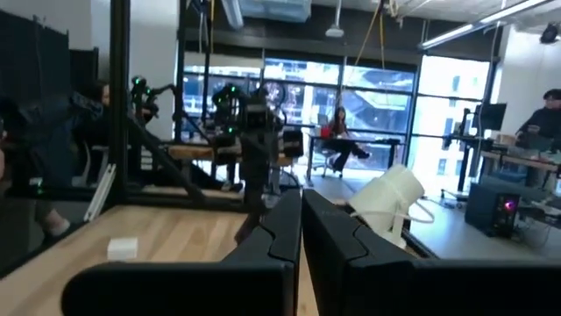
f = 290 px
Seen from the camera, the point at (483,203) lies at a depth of 2.888 m.
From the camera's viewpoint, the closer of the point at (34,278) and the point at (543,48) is the point at (34,278).
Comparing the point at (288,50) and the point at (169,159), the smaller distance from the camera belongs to the point at (169,159).
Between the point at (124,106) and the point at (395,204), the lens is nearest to the point at (395,204).
